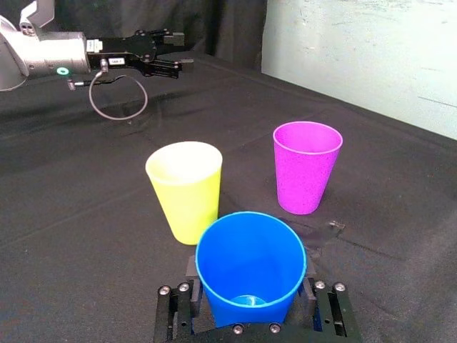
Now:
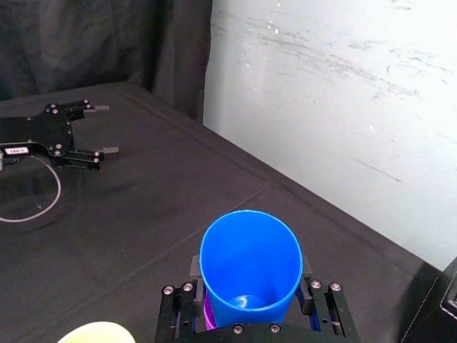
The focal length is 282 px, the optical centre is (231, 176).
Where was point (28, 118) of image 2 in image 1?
[124, 38]
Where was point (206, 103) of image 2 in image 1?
[263, 71]
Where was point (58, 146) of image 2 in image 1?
[147, 55]
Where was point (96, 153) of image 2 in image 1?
[176, 62]
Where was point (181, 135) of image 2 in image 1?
[242, 79]
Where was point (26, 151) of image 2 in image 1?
[123, 62]
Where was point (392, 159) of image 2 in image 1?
out of view
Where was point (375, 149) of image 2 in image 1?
[444, 81]
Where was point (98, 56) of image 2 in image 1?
[168, 25]
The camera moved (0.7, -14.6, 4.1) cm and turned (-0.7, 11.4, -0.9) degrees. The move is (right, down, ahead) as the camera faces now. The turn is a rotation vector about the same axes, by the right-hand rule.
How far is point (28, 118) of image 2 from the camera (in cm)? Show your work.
Same point in image 1: (124, 38)
Lens distortion: small
With the camera's turn undone = (124, 38) rotated by (0.7, -11.4, 0.9) degrees = (55, 17)
Parallax in y = 17 - 118 = -101 px
Pixels from centre = 17 - 176 = -159 px
Depth = (focal length * move down - pixels from centre * move ahead) / parallax = (282 * (-14.6) - (-159) * 4.1) / (-101) = (-4117.2 - (-651.9)) / (-101) = -3465.3 / (-101) = 34.3 cm
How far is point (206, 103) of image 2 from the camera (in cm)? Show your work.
Same point in image 1: (263, 71)
Lens distortion: small
With the camera's turn undone = (263, 71) rotated by (0.7, -11.4, 0.9) degrees = (208, 67)
Parallax in y = 67 - 103 = -36 px
Pixels from centre = 67 - 176 = -109 px
Depth = (focal length * move down - pixels from centre * move ahead) / parallax = (282 * (-14.6) - (-109) * 4.1) / (-36) = (-4117.2 - (-446.9)) / (-36) = -3670.3 / (-36) = 102.0 cm
